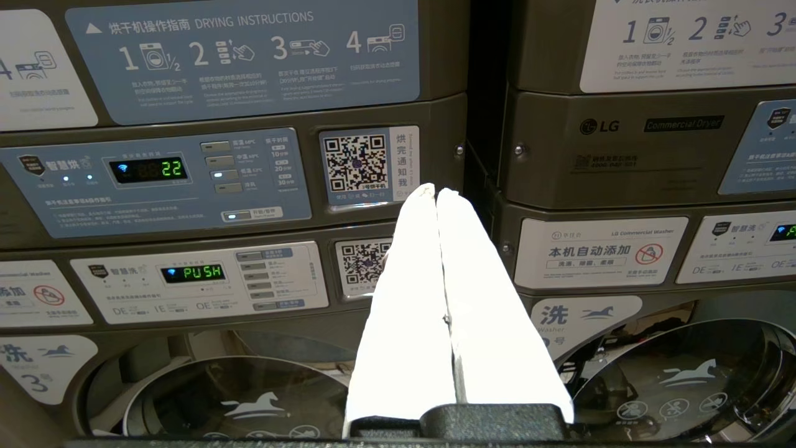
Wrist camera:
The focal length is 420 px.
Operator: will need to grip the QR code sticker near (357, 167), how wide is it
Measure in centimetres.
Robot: That'd be about 6 cm.
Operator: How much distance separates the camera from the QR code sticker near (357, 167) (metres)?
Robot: Close to 0.43 m.
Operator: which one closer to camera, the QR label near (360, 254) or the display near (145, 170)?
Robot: Going with the display.
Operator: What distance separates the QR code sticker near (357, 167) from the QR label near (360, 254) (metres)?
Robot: They're about 0.11 m apart.
